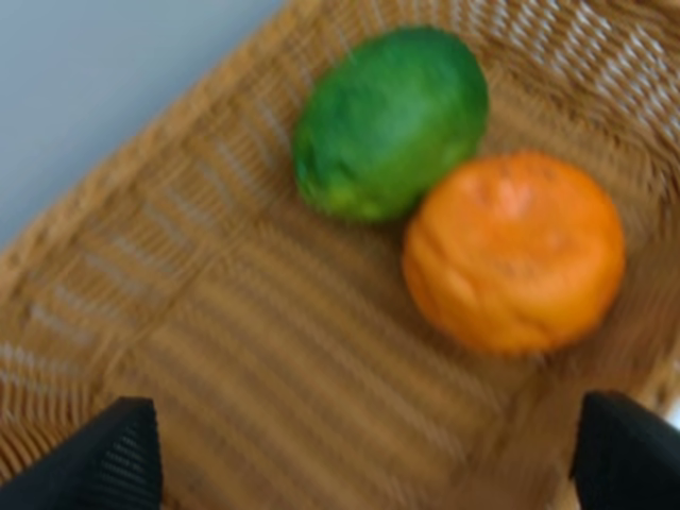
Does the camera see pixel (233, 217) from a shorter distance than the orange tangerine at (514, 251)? No.
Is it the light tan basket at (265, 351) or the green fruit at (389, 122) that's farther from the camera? light tan basket
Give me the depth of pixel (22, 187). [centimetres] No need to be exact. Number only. 23
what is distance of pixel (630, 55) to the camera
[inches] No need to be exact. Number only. 10
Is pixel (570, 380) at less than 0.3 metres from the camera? Yes.
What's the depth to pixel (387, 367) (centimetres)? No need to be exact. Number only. 24
